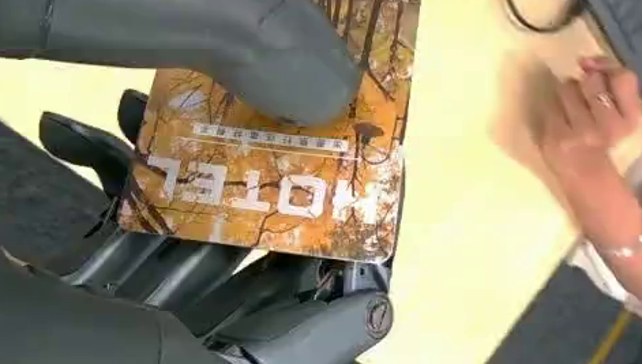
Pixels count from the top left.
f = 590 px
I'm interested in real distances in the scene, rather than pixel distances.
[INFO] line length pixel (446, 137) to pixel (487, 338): 21 cm.
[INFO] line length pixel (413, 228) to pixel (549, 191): 15 cm.
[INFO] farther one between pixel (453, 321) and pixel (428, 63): Pixel (453, 321).
